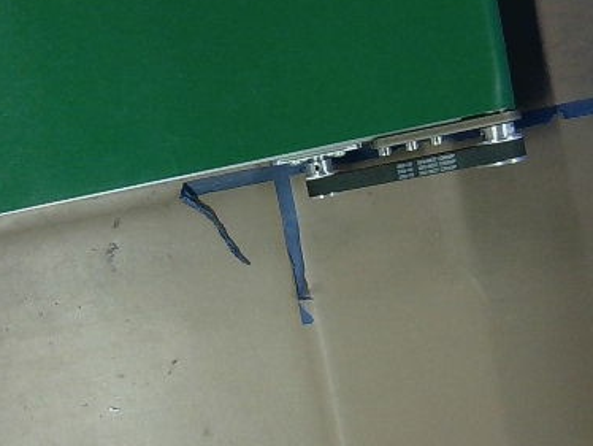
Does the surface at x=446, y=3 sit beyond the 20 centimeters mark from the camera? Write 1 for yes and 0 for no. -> 1
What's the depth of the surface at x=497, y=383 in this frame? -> From where the picture was taken, the surface at x=497, y=383 is about 47.8 centimeters away.
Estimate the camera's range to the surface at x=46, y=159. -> The range from the camera to the surface at x=46, y=159 is 40.7 centimeters.
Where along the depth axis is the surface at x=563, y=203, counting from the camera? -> The picture puts the surface at x=563, y=203 at a depth of 46.5 centimeters.
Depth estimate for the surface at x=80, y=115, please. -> The surface at x=80, y=115 is at a depth of 40.5 centimeters.
